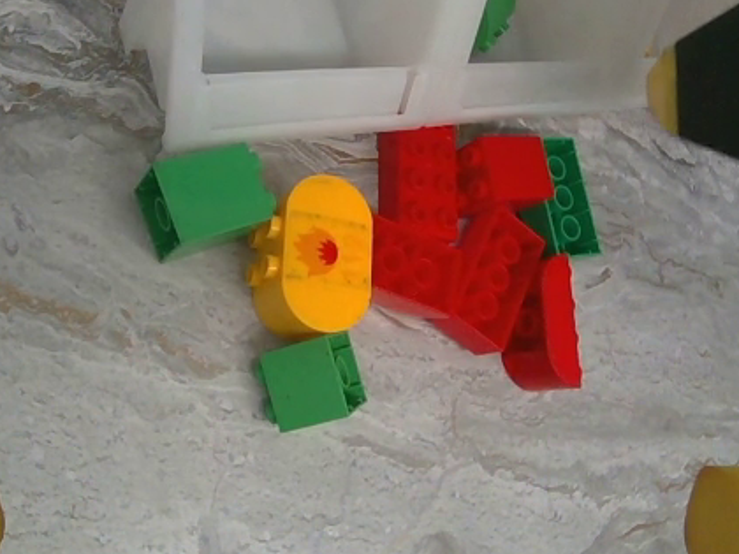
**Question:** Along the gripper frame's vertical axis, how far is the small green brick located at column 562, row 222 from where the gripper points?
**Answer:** 6.2 centimetres down.

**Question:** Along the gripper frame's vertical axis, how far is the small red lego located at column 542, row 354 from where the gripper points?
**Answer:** 10.7 centimetres down.

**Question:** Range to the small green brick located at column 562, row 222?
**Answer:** ~34.0 centimetres.

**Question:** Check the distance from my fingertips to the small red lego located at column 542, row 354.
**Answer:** ~24.3 centimetres.

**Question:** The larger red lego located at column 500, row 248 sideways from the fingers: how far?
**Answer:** 7.6 centimetres to the right.

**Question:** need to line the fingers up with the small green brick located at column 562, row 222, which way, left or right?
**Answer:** Right.

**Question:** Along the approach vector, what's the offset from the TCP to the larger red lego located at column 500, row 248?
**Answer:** ~22.5 centimetres.

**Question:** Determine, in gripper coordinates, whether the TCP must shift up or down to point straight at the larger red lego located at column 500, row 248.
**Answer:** Down.

